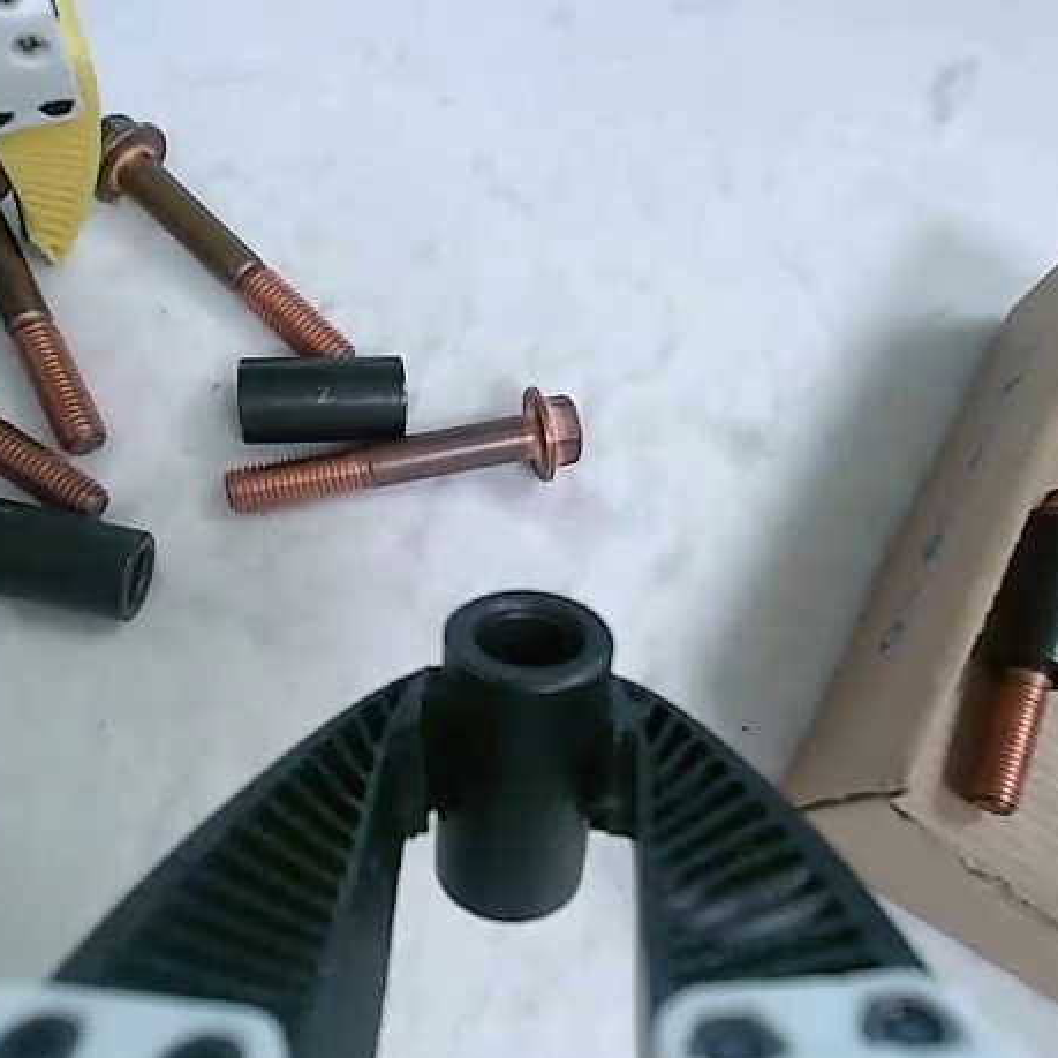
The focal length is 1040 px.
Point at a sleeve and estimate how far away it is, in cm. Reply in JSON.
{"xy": [522, 796], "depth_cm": 12.1}
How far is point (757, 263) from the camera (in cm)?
25.2
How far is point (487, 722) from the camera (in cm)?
11.6
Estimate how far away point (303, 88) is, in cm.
24.7
